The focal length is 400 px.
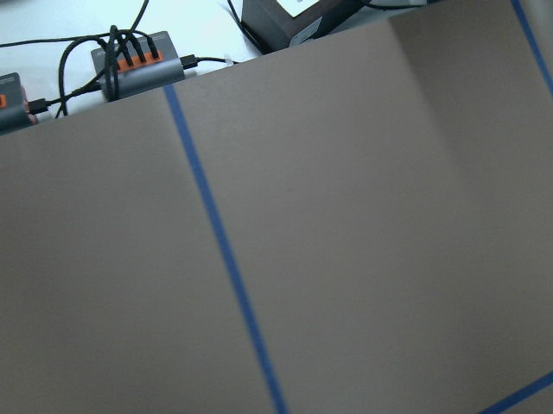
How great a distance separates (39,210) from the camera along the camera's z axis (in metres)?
0.343

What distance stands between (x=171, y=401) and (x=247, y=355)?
0.072m

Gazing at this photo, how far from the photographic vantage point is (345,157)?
15.60 inches

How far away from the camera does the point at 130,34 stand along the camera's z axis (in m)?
0.426

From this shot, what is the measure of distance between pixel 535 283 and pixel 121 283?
0.401m

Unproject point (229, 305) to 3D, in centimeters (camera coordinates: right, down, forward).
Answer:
(-4.3, 8.9, 35.4)

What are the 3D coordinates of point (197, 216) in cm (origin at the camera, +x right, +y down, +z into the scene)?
(-7.3, 0.9, 36.4)

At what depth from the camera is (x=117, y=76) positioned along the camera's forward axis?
1.408 ft

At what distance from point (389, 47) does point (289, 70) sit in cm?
11.5

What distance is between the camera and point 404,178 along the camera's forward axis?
1.321ft

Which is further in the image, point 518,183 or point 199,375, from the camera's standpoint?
point 518,183

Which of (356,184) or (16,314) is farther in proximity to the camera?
(356,184)

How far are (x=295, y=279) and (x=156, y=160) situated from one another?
16.7 cm

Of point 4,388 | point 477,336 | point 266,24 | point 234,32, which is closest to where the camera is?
point 4,388

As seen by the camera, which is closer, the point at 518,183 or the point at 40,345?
the point at 40,345

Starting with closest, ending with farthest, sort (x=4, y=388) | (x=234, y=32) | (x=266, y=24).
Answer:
(x=4, y=388) < (x=266, y=24) < (x=234, y=32)

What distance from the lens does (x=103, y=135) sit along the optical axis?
36.3 centimetres

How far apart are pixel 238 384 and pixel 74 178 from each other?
0.756ft

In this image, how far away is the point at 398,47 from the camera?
42.8 centimetres

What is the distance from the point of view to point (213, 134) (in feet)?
1.245

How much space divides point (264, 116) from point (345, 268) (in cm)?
16.6

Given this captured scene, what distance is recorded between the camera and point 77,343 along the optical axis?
33.0 centimetres

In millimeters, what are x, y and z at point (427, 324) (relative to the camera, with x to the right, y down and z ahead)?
(142, 113, 379)
